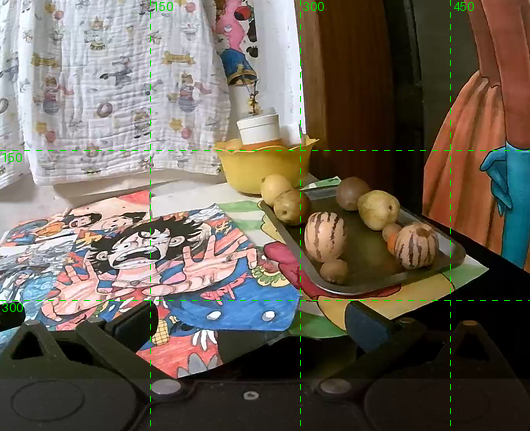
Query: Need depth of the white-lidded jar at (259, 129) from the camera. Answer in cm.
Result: roughly 52.3 cm
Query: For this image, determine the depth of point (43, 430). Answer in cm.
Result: roughly 2.9 cm
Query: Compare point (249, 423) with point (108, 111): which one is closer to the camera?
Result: point (249, 423)
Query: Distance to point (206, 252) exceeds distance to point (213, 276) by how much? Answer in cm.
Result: roughly 5.9 cm
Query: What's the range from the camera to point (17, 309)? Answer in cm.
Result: roughly 14.6 cm
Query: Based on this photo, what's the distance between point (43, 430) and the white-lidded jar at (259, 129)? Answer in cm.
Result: roughly 53.3 cm
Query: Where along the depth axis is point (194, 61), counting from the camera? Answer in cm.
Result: roughly 54.0 cm
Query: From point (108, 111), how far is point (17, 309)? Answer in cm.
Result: roughly 49.7 cm
